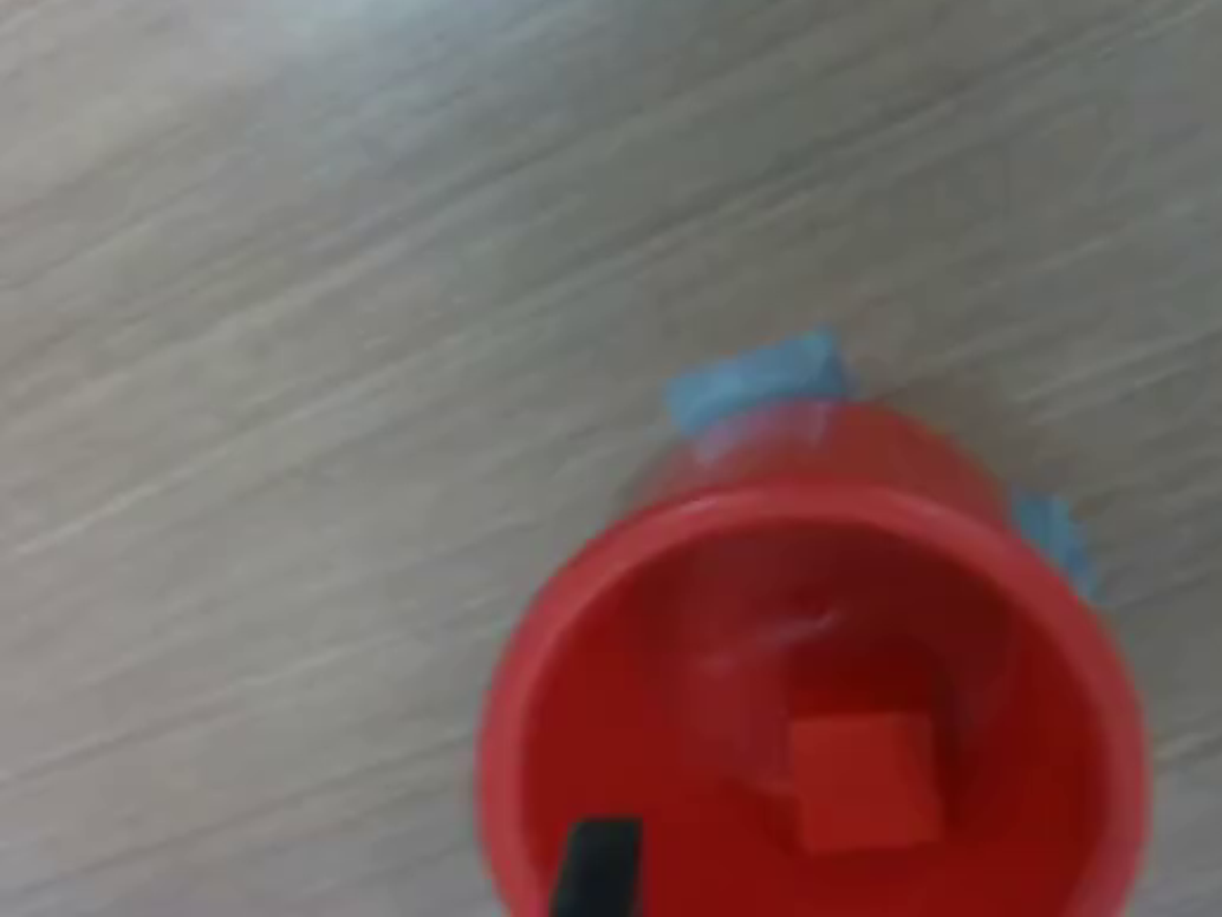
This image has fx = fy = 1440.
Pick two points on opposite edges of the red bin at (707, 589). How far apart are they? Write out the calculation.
Real span ~ 8.5 cm
Edges: (502, 659), (1116, 659)
Span in pixels = 1116 - 502 = 614 px
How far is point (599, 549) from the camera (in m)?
0.198
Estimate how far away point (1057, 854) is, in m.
0.224
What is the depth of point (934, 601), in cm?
26.7
